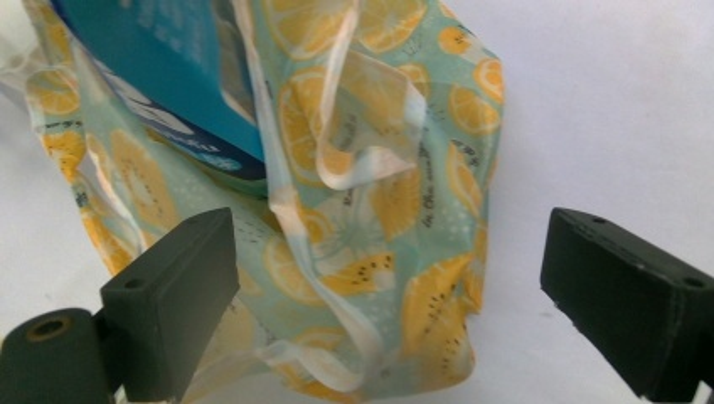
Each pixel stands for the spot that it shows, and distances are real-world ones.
point (652,302) distance from point (54,223)	32 centimeters
point (585,68) distance from point (470,122)	11 centimeters
point (650,191) distance from point (600,116)	5 centimeters
